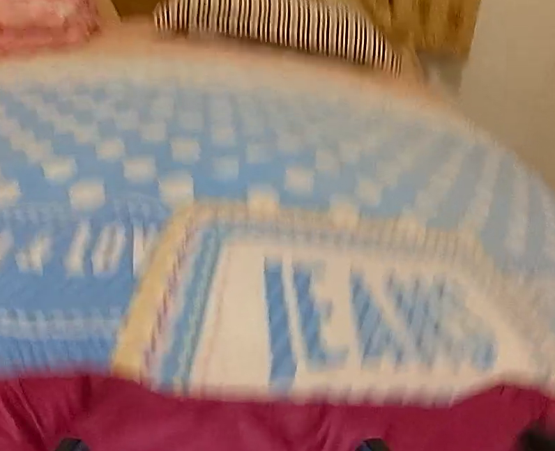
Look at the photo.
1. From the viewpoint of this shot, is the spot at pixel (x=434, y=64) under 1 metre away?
No
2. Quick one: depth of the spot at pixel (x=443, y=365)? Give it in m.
Approx. 0.248 metres
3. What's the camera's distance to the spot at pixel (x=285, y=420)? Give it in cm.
Approx. 14.7 centimetres
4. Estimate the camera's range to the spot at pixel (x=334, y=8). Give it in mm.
Approx. 1058 millimetres
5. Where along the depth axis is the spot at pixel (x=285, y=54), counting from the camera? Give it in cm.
Approx. 105.2 centimetres
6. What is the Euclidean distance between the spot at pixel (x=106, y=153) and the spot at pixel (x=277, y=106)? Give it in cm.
Approx. 29.6 centimetres
